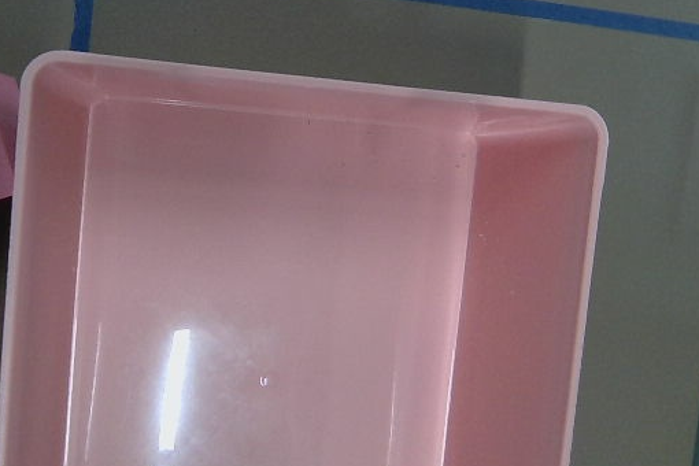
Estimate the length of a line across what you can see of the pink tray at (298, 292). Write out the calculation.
Real size ≈ 24.9 cm
Opposite edges: (9, 278), (583, 326)
Apparent size = √((583 - 9)² + (326 - 278)²) = 576 px
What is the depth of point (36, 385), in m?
0.289
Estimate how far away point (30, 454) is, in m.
0.291
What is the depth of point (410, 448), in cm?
38.2
